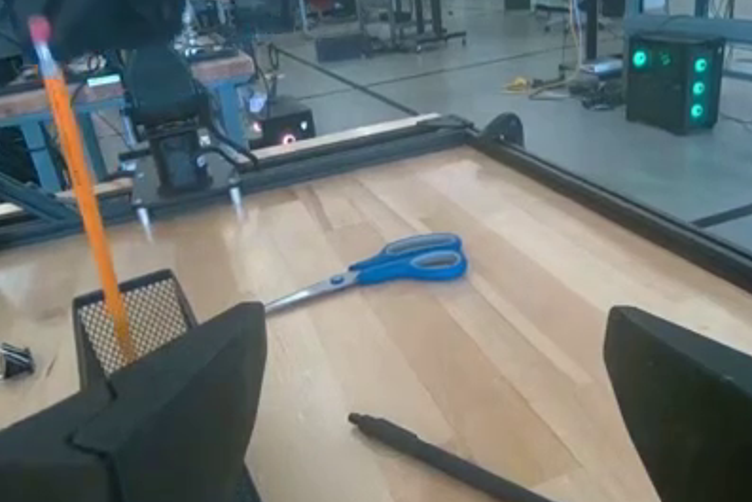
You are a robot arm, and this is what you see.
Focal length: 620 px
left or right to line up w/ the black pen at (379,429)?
left
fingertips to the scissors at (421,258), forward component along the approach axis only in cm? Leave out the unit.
38
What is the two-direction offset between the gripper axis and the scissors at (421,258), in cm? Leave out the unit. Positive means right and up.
(2, -14)
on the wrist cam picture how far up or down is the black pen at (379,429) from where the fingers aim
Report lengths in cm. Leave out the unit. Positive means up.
-17
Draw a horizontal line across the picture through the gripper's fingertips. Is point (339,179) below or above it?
above
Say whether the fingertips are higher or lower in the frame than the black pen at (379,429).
higher
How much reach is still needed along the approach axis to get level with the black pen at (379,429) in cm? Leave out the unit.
19
